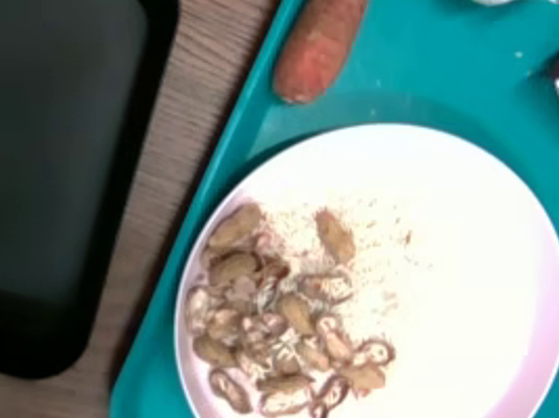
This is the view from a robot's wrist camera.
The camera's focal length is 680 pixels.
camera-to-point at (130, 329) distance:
0.323 m
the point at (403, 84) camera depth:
0.343 m
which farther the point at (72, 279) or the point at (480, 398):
The point at (480, 398)
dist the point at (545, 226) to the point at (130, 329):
0.200 m
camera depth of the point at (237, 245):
0.320 m
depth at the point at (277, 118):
0.329 m
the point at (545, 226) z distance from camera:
0.350 m
